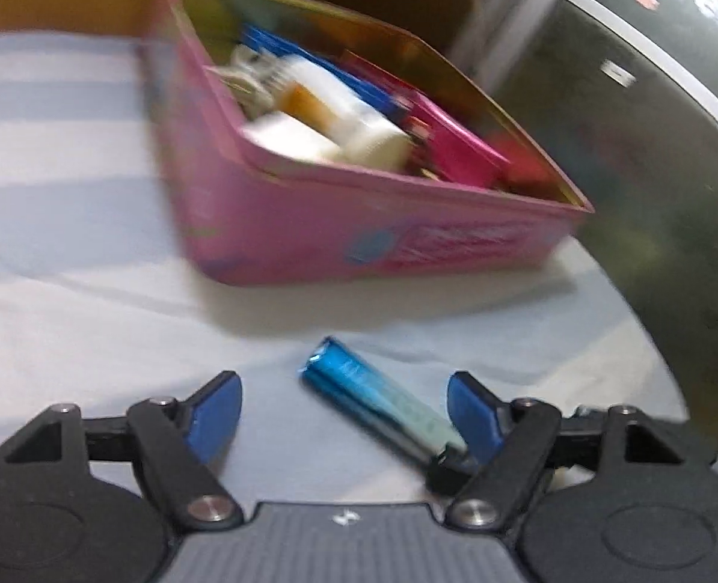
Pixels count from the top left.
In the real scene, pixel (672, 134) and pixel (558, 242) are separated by 280 millimeters, point to point.
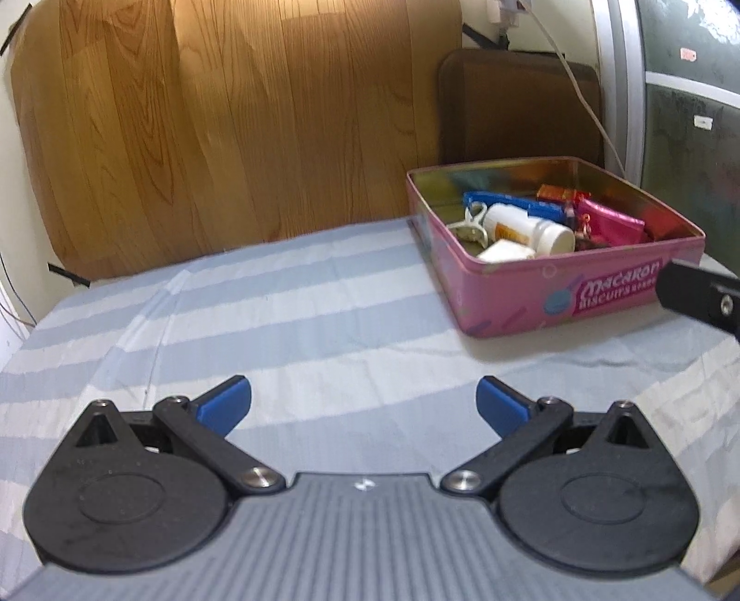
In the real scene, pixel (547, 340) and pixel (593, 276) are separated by 65 millimeters, point to point.
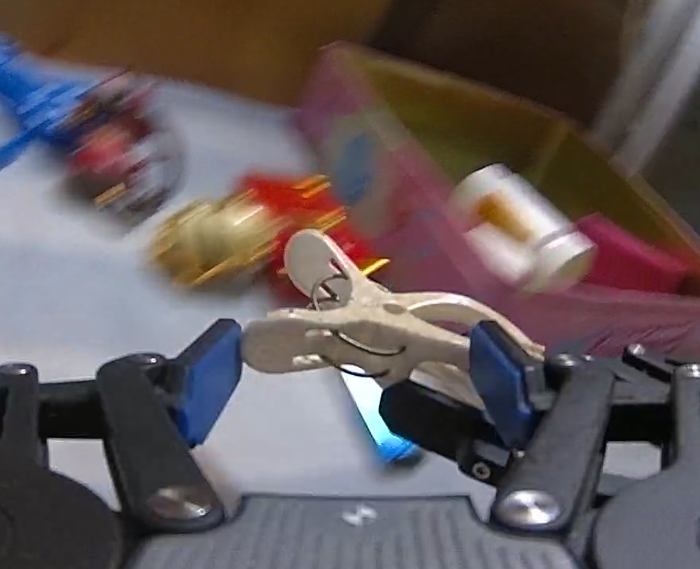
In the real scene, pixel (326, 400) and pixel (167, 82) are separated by 311 millimeters, point to point.
